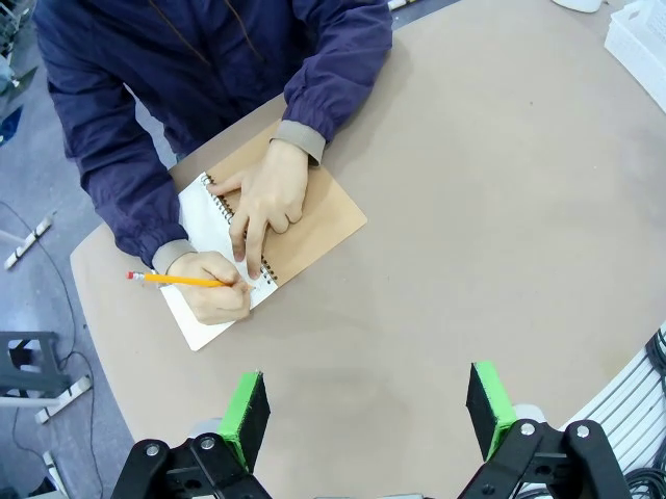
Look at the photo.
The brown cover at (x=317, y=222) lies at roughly 473 millimeters from the camera.
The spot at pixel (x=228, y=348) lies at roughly 454 millimeters from the camera.
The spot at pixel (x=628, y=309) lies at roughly 373 millimeters from the camera.
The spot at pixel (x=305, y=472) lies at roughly 399 millimeters from the camera.
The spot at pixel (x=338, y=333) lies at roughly 435 millimeters from the camera.
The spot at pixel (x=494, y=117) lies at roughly 468 millimeters from the camera.
